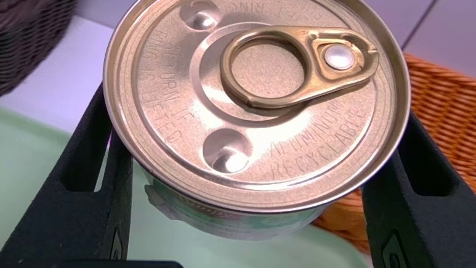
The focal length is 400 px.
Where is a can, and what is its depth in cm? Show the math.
Pixel: (258, 78)
Endpoints: (131, 153), (387, 28)
Span in pixels = √((387 − 131)² + (153 − 28)²) = 285 px
Actual span ≈ 7.0 cm
Distance = focal length × actual span ÷ span in pixels = 400 × 7.0 ÷ 285 = 9.8 cm
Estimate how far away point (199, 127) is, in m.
0.088
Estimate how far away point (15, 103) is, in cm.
32.9
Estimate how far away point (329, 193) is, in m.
0.082
